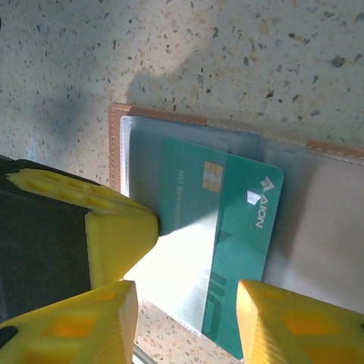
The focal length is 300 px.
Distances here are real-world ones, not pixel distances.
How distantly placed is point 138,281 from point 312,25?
0.458ft

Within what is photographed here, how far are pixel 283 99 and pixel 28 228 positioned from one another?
98mm

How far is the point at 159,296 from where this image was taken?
151 millimetres

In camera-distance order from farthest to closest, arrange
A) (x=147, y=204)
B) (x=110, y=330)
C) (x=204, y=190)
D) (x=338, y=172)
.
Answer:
(x=147, y=204), (x=204, y=190), (x=338, y=172), (x=110, y=330)

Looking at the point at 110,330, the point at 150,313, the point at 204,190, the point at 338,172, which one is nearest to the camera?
the point at 110,330

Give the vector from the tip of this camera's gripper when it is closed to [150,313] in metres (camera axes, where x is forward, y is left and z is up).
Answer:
(0.090, 0.022, -0.046)

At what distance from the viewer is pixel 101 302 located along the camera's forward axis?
0.075m

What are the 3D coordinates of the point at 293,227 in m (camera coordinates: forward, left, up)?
(0.104, -0.039, -0.016)

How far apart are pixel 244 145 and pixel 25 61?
179mm

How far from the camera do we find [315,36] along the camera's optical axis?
92 millimetres

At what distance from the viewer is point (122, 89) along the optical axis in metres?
0.151

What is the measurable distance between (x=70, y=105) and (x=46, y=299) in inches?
4.73

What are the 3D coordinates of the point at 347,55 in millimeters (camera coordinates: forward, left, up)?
(88, -50, 38)

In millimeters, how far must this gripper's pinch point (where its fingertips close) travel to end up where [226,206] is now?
37

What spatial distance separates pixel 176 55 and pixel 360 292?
0.111 metres

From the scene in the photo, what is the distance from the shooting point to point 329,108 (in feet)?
0.311

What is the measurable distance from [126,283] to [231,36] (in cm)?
9.3

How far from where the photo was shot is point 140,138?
132 mm

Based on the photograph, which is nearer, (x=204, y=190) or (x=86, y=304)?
(x=86, y=304)

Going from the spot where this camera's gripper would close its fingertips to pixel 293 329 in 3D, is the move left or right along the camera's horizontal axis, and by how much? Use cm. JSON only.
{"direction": "right", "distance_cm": 2.4}

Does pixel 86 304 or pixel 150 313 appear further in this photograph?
pixel 150 313

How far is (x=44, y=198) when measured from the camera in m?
0.102

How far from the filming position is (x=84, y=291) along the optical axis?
108mm

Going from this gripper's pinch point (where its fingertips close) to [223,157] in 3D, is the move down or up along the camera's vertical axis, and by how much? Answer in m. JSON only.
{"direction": "up", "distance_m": 0.045}

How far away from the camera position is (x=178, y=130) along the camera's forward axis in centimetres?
11.9

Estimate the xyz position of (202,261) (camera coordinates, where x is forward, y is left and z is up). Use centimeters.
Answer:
(12.6, -0.9, -3.4)

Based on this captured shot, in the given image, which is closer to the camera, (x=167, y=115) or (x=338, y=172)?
(x=338, y=172)
